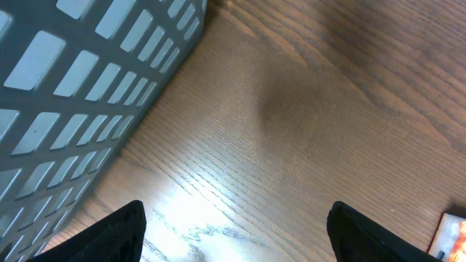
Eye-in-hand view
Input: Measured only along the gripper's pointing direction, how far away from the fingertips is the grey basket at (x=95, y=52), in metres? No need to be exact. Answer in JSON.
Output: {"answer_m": 0.05}
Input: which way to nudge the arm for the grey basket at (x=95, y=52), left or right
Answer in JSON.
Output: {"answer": "left"}
